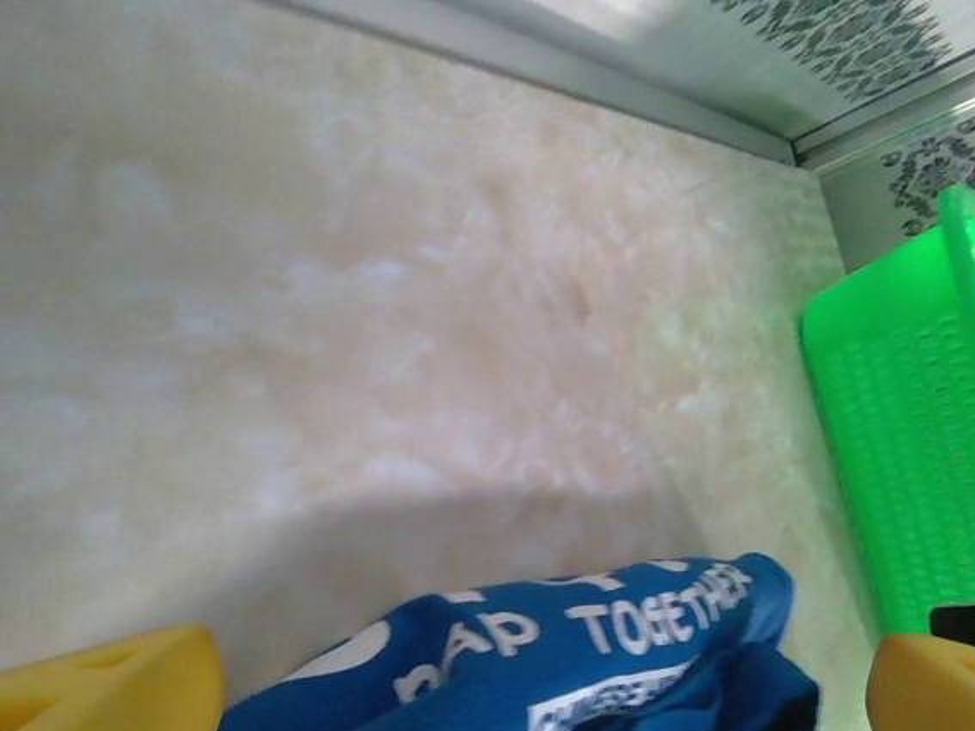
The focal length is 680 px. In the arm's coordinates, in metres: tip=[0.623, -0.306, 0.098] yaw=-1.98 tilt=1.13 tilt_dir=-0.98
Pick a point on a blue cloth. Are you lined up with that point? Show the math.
Blue cloth: at (631, 695)
Spot straight below the gripper: (318, 675)
Offset right in the picture ≈ 0.069 m
Offset up in the picture ≈ -0.003 m
Picture right, in the arm's axes = (cos(yaw), sin(yaw)) = (cos(-1.98), sin(-1.98)) = (-0.398, -0.917)
Picture up, in the arm's axes = (-sin(yaw), cos(yaw)) = (0.917, -0.398)
Move = offset right · picture right + offset up · picture up = 0.069 · (-0.398, -0.917) + (-0.003) · (0.917, -0.398) = (-0.030, -0.062) m
New position = tip + move = (0.623, -0.306) + (-0.030, -0.062) = (0.593, -0.368) m
Distance to move = √((-0.030)² + (-0.062)²) = 0.069 m
Lined up (within 0.02 m)? 0.069 ≥ 0.02, so no
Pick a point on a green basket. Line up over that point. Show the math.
Green basket: at (938, 411)
Spot straight below the gripper: (318, 675)
Offset right in the picture ≈ 0.296 m
Offset up in the picture ≈ 0.136 m
Picture right, in the arm's axes = (cos(yaw), sin(yaw)) = (cos(-1.98), sin(-1.98)) = (-0.398, -0.917)
Picture up, in the arm's axes = (-sin(yaw), cos(yaw)) = (0.917, -0.398)
Move = offset right · picture right + offset up · picture up = 0.296 · (-0.398, -0.917) + 0.136 · (0.917, -0.398) = (0.007, -0.326) m
New position = tip + move = (0.623, -0.306) + (0.007, -0.326) = (0.630, -0.632) m
Distance to move = √(0.007² + (-0.326)²) = 0.326 m
Already lined up (within 0.02 m)? 0.326 ≥ 0.02, so no
